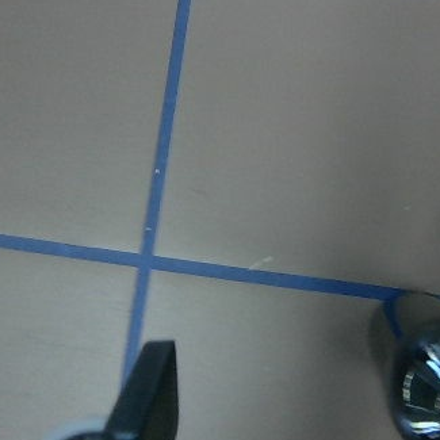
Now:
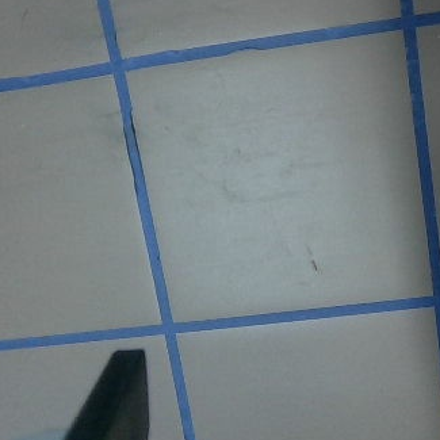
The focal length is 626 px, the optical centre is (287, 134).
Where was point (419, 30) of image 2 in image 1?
[153, 272]
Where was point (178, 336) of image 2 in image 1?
out of view
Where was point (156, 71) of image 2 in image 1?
out of view
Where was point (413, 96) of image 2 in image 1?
[129, 343]
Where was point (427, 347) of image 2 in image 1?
out of view
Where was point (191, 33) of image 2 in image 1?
out of view
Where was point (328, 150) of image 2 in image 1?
[21, 377]
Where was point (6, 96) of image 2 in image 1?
out of view
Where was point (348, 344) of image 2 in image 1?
out of view
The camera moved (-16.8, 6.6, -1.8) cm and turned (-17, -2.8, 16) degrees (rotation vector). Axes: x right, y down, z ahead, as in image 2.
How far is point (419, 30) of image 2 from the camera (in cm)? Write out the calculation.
Match in image 1: (153, 272)
Lens distortion: small
Without the rotation = (153, 272) rotated by (17, 2.8, -16) degrees = (204, 112)
Disparity in x = 204 - 419 = -215 px
Pixels from centre = 204 - 287 = -83 px
Depth = (focal length · move right - pixels from centre · move ahead) / disparity = (626 · (-16.8) - (-83) · (-1.8)) / (-215) = (-10516.8 - 149.4) / (-215) = -10666.2 / (-215) = 49.6 cm
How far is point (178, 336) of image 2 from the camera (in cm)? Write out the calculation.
Match in image 1: out of view, so can't triangulate
Depth ≈ 56.5 cm
